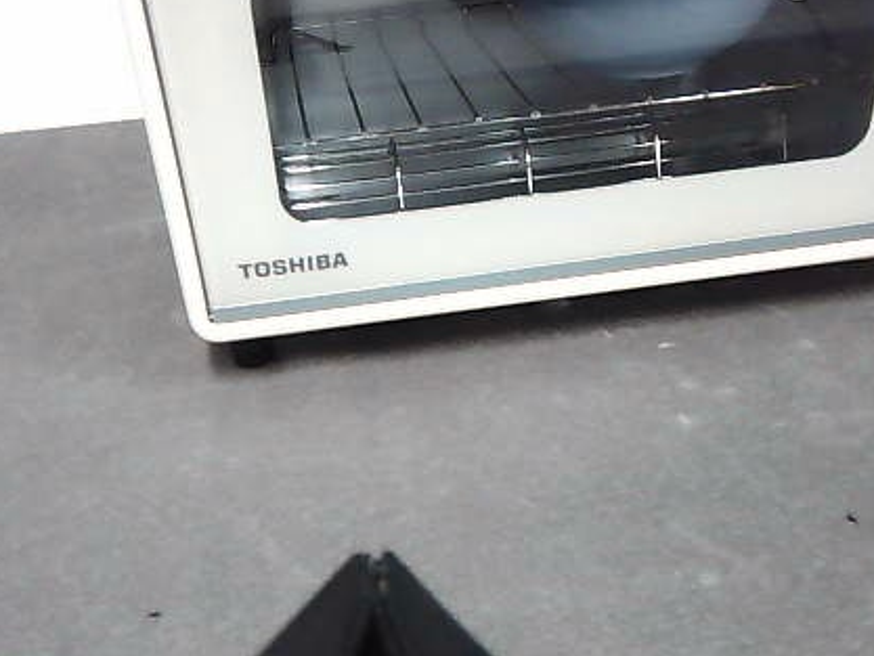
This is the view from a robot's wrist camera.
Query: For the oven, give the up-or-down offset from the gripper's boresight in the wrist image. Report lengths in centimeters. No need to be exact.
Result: up: 3
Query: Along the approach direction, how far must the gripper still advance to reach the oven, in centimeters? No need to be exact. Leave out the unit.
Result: 25
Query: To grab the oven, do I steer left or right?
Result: right
